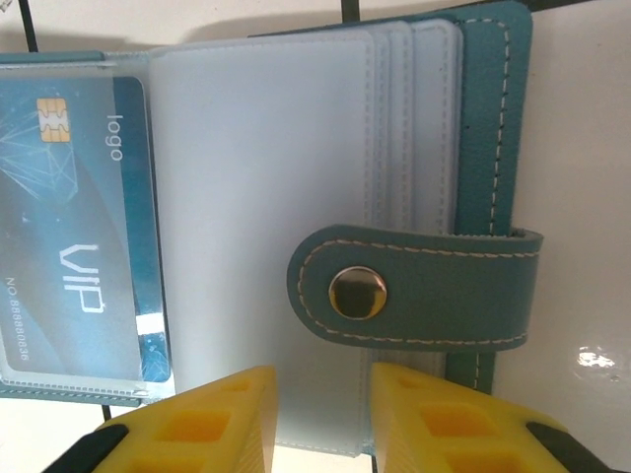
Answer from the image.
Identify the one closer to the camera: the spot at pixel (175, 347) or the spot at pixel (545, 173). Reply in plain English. From the camera's viewpoint, the closer of the spot at pixel (175, 347) and the spot at pixel (545, 173) is the spot at pixel (545, 173).
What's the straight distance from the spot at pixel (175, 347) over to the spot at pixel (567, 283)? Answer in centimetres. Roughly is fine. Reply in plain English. The estimated distance from the spot at pixel (567, 283) to the spot at pixel (175, 347) is 9 cm.
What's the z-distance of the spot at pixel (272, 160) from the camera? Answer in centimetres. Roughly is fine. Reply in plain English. The camera is separated from the spot at pixel (272, 160) by 8 cm.
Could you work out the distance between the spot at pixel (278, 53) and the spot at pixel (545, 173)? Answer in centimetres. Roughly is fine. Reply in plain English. A string stretched from the spot at pixel (278, 53) to the spot at pixel (545, 173) would measure 6 cm.
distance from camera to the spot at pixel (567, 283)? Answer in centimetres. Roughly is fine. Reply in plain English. The spot at pixel (567, 283) is at a depth of 8 cm.
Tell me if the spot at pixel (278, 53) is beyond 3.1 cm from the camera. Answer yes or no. yes
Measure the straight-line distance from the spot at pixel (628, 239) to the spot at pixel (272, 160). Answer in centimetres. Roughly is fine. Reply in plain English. distance from the spot at pixel (628, 239) to the spot at pixel (272, 160) is roughly 7 cm
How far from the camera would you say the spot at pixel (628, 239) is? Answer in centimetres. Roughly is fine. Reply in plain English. Measured from the camera, the spot at pixel (628, 239) is 7 cm away.
